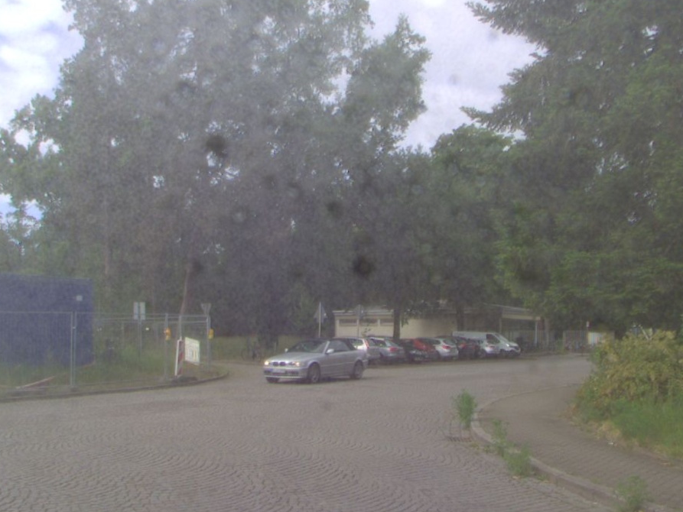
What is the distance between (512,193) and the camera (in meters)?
19.4

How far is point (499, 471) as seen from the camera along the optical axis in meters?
9.28

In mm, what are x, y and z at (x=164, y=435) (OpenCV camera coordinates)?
(-2642, 2573, 10870)

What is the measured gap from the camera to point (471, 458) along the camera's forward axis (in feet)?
33.0

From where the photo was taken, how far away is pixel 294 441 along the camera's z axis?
10.8 metres

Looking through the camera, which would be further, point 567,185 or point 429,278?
point 429,278

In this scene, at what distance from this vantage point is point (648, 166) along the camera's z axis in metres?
16.2

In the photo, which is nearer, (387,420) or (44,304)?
(387,420)

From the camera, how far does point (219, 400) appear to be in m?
16.7

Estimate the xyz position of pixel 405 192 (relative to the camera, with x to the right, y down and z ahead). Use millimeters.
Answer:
(4380, -4134, 52753)

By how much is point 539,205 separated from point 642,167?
14.6ft

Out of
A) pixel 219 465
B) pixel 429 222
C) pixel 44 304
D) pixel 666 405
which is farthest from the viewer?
pixel 429 222

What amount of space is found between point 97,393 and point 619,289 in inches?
499

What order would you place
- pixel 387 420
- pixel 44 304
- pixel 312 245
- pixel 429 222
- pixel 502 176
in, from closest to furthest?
pixel 387 420 < pixel 502 176 < pixel 44 304 < pixel 312 245 < pixel 429 222

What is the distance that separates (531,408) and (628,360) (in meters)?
3.09

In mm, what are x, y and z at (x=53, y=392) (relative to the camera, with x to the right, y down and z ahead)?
(-7262, 3297, 18316)

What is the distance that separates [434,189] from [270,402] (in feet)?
157

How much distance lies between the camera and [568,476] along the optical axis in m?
8.40

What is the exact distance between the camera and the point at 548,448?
10439 mm

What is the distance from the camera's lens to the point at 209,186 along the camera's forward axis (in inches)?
1647

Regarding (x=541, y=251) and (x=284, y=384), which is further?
(x=284, y=384)

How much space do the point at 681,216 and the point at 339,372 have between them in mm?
12358

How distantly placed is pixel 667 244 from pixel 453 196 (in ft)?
123
